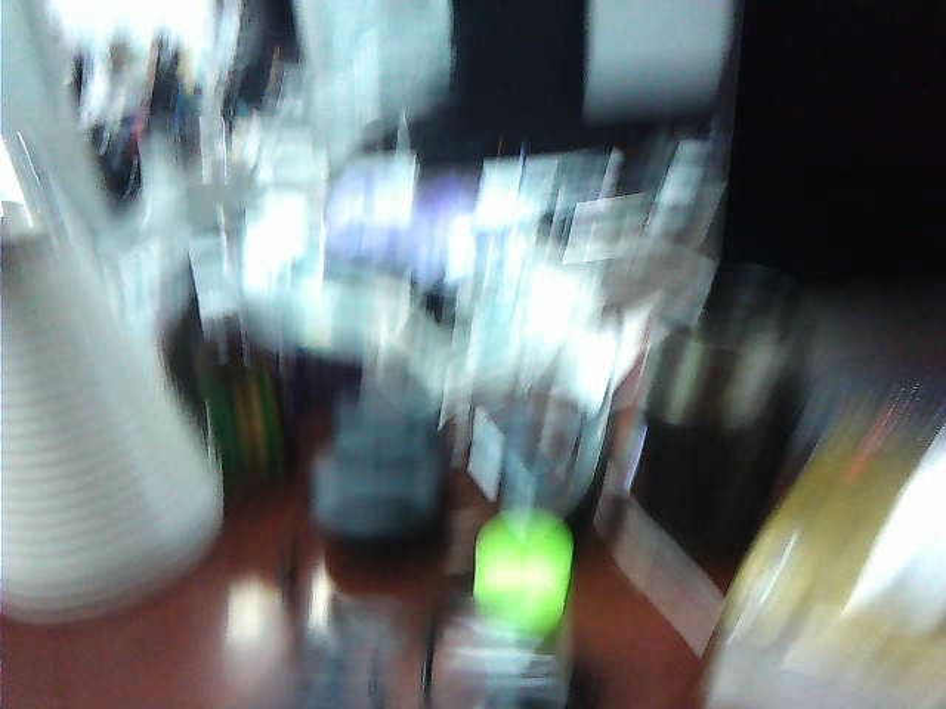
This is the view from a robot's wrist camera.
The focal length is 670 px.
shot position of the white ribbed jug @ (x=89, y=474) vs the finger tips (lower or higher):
higher
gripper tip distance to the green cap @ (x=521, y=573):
26 centimetres
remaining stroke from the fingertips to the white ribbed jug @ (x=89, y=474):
27 centimetres
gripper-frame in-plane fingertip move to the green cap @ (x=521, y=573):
3 centimetres right, 20 centimetres down
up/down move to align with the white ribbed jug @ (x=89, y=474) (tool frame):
22 centimetres down
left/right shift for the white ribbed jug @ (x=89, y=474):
26 centimetres left
